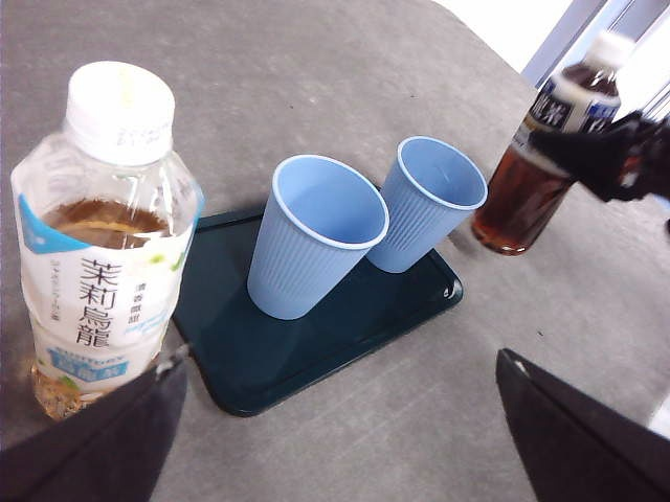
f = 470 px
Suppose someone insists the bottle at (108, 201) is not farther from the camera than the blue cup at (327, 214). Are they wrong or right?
Right.

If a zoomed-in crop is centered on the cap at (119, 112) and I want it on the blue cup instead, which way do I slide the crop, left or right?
Right.

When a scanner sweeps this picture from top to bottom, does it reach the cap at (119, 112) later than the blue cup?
No.

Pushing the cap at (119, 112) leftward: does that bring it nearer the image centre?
No.

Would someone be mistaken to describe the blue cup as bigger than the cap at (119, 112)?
No.

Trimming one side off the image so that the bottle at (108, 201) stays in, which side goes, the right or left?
Right.

